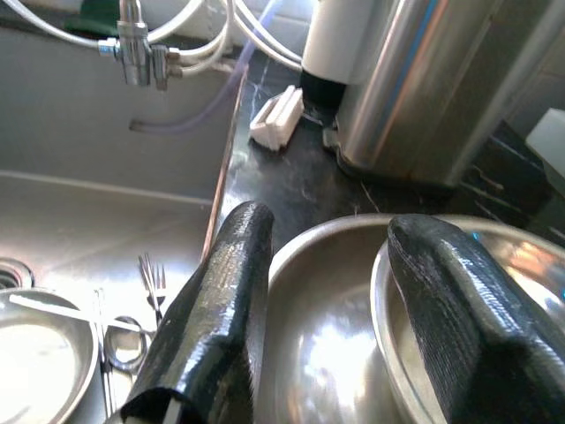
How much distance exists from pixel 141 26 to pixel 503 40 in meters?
0.282

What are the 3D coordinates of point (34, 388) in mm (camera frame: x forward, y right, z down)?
(342, -240, 179)

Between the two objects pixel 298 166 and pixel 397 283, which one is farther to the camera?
pixel 298 166

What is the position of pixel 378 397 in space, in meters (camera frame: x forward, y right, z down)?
(0.159, 0.046, 0.088)

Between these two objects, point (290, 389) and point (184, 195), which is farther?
point (184, 195)

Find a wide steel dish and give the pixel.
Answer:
[327,336]

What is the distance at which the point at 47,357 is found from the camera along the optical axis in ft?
1.188

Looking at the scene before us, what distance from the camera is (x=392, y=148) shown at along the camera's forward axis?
0.281 meters

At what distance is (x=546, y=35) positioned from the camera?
224 millimetres

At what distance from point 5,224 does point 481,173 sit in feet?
1.984

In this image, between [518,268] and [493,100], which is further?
[493,100]

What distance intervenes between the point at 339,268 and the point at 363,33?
0.244m

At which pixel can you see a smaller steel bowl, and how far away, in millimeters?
(522, 264), 180 millimeters

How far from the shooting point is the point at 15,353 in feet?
1.171

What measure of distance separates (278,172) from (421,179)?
0.398 ft

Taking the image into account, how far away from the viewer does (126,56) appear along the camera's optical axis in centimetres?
31.5

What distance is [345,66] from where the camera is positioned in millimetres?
358

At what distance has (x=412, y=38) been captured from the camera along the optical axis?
0.777 feet

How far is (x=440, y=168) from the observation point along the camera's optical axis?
11.32 inches
